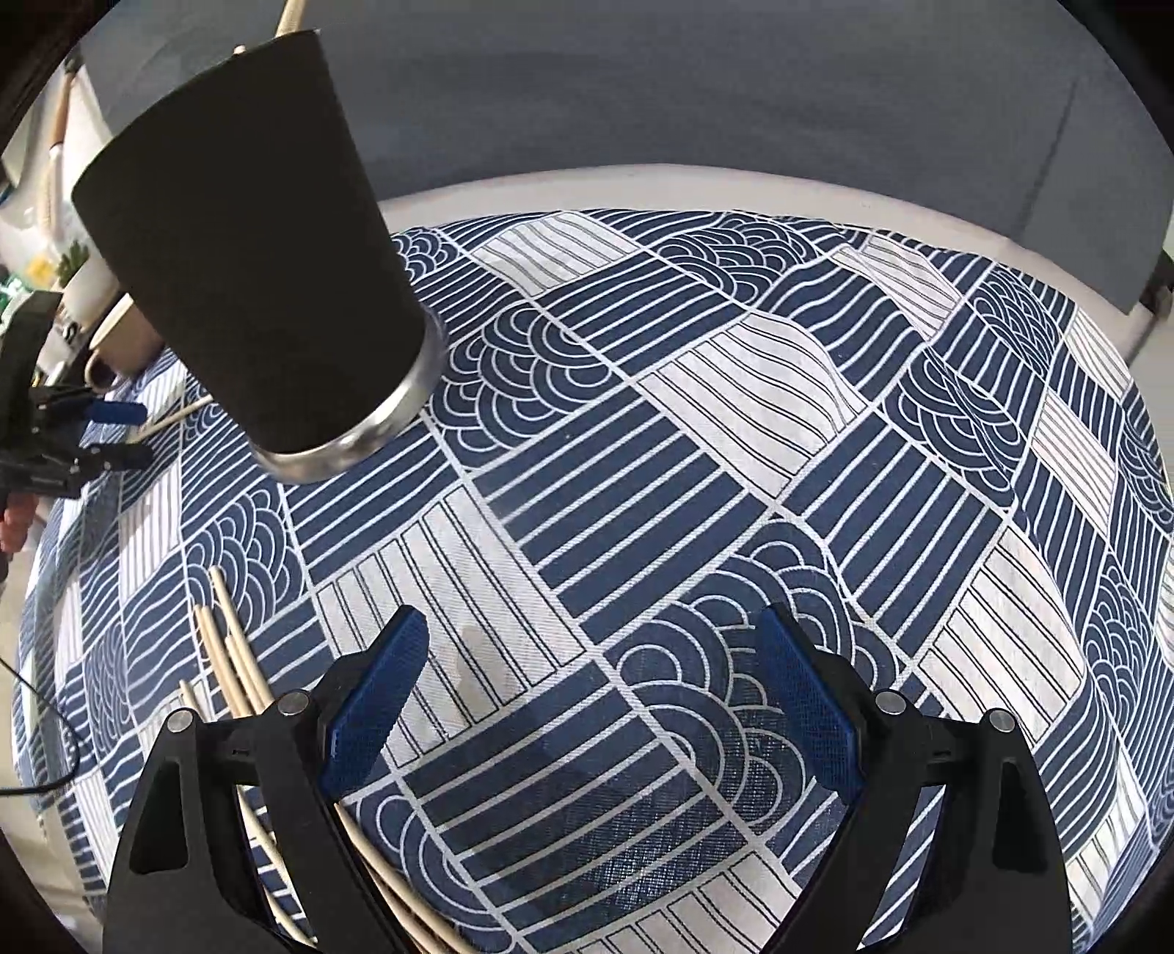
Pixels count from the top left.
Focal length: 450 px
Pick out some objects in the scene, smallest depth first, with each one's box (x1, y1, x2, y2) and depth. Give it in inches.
wooden chopstick: [194, 605, 251, 718], 4.7 in
wooden chopstick: [208, 566, 274, 713], 5.0 in
wooden chopstick: [225, 635, 266, 714], 5.2 in

